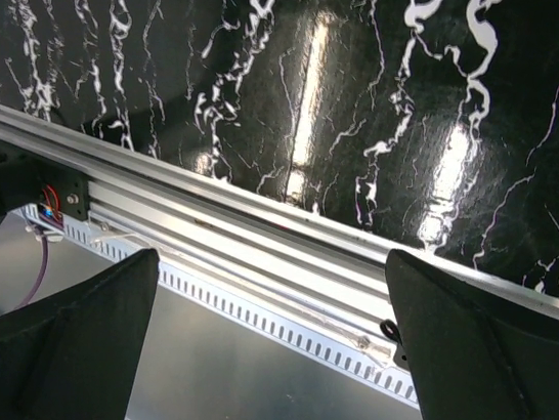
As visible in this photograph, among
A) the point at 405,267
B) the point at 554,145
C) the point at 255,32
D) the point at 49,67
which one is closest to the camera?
the point at 405,267

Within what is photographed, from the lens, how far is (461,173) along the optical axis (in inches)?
12.08

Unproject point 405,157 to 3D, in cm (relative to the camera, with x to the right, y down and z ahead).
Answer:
(10.1, -4.2, 32.0)

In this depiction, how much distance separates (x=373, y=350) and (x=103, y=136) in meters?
0.38

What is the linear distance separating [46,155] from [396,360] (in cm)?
49.4

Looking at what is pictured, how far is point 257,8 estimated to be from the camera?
327 millimetres

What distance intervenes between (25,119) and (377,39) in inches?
18.33

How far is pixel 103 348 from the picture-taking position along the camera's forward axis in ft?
0.33

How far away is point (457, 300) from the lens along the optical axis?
0.302 ft

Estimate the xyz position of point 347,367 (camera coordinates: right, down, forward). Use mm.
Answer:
(72, 167, 428)

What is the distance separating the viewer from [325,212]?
0.37 meters

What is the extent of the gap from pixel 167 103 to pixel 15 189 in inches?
10.01

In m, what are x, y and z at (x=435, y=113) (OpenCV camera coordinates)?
(0.117, -0.072, 0.298)

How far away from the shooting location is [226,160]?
39.9 centimetres

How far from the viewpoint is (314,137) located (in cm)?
34.9

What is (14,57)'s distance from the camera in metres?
0.48

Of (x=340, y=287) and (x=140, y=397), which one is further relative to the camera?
(x=140, y=397)

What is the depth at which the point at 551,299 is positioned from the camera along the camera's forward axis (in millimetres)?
312

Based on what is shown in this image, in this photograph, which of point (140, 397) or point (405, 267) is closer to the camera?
point (405, 267)

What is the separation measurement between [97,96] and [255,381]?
0.39 m

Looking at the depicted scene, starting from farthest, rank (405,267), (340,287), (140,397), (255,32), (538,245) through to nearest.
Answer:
1. (140,397)
2. (340,287)
3. (255,32)
4. (538,245)
5. (405,267)

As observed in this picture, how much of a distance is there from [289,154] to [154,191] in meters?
0.18

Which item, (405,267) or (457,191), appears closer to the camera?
(405,267)
